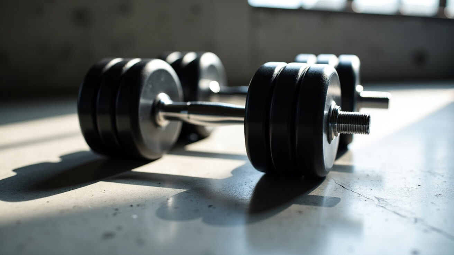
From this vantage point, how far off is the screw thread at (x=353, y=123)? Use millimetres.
Close to 814 mm.
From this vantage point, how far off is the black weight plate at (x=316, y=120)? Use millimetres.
Close to 770 mm.
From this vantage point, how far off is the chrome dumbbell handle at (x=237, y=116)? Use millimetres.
Close to 913 mm.
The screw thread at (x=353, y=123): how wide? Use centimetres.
2.9 cm or so.
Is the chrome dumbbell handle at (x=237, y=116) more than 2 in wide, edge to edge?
no
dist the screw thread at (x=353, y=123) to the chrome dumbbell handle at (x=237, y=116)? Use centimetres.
~18.3 cm
